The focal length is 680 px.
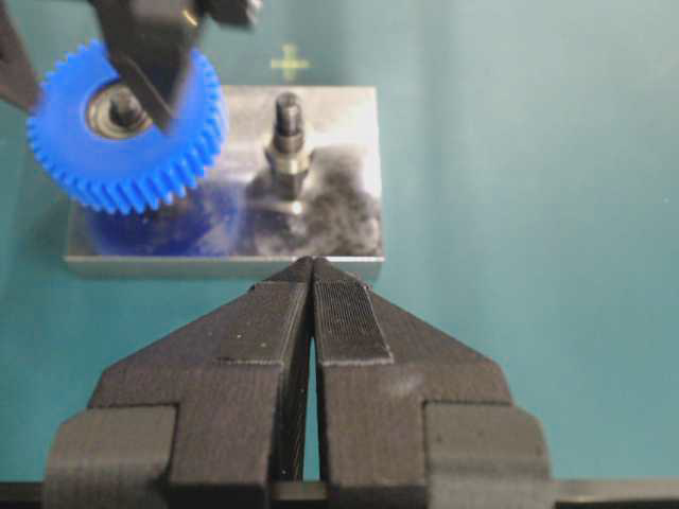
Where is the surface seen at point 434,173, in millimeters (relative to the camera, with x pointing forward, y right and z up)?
(328, 52, 37)

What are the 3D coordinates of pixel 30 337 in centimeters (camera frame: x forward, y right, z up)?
(28.9, -12.7, -3.8)

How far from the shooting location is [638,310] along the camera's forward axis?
0.301m

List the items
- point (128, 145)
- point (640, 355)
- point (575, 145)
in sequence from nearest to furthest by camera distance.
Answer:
point (128, 145) → point (640, 355) → point (575, 145)

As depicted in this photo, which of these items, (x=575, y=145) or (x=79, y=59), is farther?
(x=575, y=145)

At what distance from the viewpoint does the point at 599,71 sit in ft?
1.178

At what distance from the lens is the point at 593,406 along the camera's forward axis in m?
0.282

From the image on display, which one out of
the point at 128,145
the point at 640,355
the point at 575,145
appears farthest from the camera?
the point at 575,145

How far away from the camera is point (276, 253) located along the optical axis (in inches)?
11.32

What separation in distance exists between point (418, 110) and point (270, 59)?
0.083 meters

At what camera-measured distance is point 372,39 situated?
0.363m

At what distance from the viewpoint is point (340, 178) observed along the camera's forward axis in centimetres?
30.3

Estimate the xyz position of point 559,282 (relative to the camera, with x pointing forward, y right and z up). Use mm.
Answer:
(306, 105, -15)

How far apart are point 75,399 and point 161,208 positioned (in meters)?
0.088

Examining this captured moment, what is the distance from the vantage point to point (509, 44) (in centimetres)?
36.5

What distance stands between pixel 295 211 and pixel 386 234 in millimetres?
47

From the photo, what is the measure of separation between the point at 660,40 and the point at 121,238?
0.999 feet

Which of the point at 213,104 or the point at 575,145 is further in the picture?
the point at 575,145

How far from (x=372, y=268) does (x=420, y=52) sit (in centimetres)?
13.5

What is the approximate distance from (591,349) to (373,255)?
0.339 ft

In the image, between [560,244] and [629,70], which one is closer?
[560,244]

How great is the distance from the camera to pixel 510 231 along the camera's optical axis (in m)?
0.316

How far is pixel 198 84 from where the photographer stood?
0.883 ft
